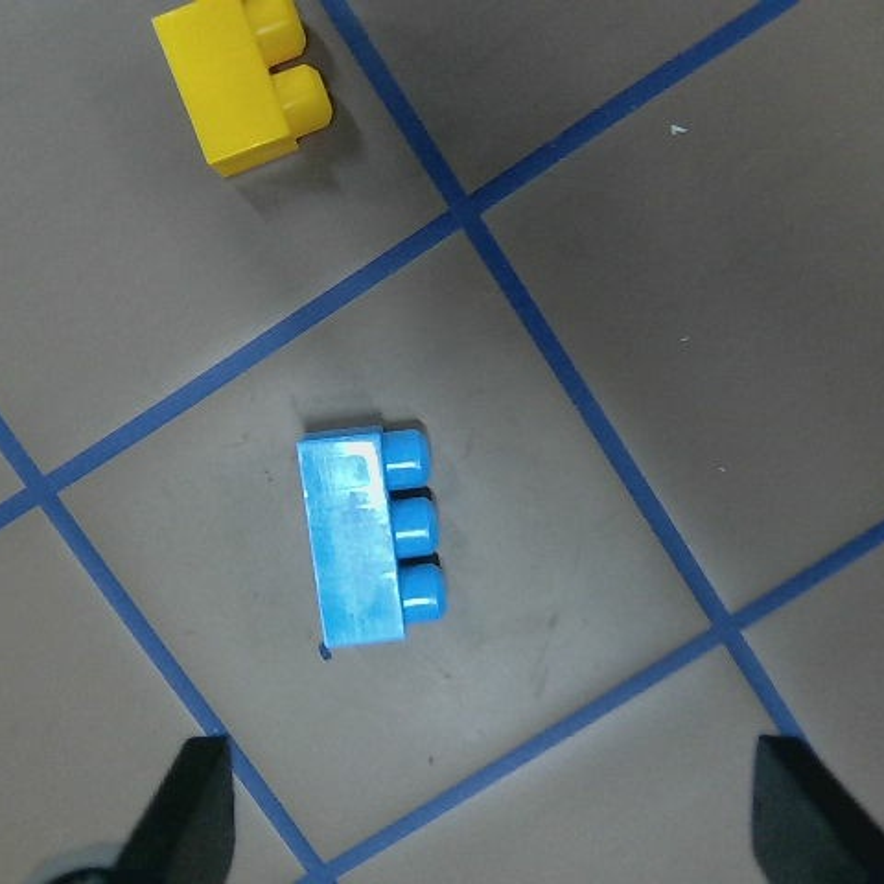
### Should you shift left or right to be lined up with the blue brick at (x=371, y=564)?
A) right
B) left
B

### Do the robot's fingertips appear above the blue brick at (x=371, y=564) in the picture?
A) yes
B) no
B

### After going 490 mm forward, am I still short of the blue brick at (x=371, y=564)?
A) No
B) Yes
A

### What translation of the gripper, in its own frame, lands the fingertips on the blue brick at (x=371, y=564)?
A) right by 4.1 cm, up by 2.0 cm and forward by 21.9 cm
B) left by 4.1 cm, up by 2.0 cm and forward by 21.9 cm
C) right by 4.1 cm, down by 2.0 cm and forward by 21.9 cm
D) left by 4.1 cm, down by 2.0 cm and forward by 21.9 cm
D

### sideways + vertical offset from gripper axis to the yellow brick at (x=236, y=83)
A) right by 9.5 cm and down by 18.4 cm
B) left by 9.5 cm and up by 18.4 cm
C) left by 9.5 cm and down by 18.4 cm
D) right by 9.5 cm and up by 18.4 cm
B

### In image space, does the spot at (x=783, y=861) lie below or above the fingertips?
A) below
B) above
A

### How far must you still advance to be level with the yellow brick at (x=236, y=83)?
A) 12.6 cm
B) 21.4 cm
B

